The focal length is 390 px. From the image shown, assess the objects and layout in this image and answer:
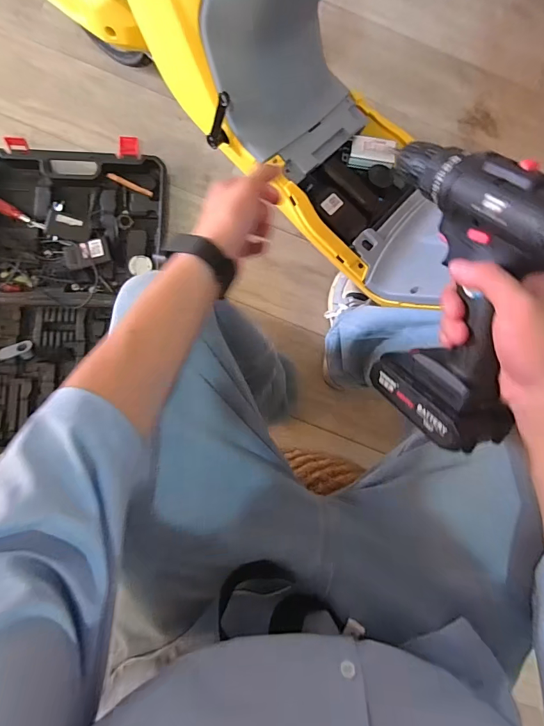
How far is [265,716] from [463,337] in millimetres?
297

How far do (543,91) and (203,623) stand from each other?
131.4 cm

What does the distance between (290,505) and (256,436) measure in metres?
0.08

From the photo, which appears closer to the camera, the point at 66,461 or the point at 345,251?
the point at 66,461

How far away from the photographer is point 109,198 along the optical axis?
0.82 metres

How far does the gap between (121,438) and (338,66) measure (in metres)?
1.04

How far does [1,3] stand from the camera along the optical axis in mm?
789

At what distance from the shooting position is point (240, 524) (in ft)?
1.31

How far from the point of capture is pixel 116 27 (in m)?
0.60

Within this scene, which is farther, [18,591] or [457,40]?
[457,40]

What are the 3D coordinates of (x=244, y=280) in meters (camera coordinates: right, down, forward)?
(-0.066, -0.202, 0.895)

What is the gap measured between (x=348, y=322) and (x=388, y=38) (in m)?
0.72

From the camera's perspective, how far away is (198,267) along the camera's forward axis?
31.6cm

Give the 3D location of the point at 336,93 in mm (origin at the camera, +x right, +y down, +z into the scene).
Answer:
(112, -475, 629)

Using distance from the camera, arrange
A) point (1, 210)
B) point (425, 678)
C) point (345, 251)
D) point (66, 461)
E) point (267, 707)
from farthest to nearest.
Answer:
point (1, 210) > point (345, 251) > point (425, 678) > point (267, 707) > point (66, 461)

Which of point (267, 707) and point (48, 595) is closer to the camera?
point (48, 595)

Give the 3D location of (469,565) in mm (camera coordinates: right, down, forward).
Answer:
(184, 184, 402)

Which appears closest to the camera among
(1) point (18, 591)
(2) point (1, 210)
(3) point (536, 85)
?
(1) point (18, 591)

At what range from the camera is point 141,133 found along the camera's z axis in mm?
834

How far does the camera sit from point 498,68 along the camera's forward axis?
1.00 m

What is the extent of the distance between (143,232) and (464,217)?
2.376ft

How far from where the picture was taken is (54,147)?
2.679ft

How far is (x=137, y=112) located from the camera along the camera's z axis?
2.683ft
